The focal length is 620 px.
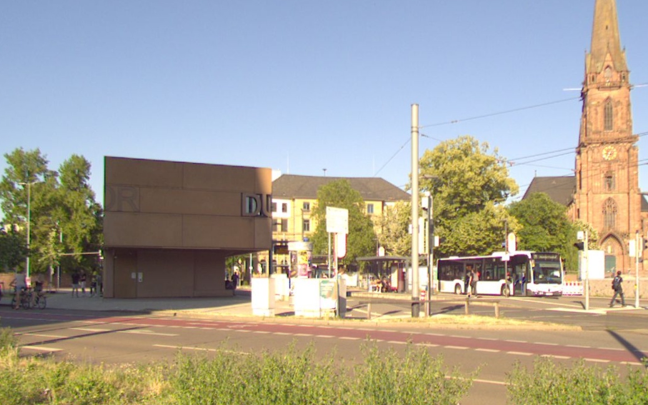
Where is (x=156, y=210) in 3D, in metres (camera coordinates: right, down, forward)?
(-9.09, 0.46, 35.04)

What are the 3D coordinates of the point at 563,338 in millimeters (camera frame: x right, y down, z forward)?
(5700, 3135, 14251)

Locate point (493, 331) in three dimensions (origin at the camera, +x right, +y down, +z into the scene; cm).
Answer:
(447, 330, 1598)

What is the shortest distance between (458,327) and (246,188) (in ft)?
73.0

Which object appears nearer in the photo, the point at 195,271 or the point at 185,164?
the point at 185,164

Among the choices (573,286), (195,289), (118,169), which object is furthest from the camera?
(573,286)

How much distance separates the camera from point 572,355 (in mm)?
11175

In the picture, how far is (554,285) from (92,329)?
27.9m

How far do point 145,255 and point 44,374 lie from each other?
29.3 meters

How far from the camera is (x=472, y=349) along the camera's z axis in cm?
1233

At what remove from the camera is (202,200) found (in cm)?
3587

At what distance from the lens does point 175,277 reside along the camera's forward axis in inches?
1510

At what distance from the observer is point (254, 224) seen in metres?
36.7

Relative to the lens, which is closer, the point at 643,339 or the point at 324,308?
the point at 643,339

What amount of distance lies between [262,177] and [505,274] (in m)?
16.4

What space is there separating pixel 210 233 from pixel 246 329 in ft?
62.9

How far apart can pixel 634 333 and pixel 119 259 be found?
97.1 feet

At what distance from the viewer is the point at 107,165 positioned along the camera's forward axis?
3452 cm

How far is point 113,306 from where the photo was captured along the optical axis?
3242 centimetres

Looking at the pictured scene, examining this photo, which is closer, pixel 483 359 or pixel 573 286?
pixel 483 359

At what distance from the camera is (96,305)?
33227mm

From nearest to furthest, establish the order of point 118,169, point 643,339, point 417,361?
point 417,361 < point 643,339 < point 118,169

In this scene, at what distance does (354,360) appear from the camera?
35.7 ft
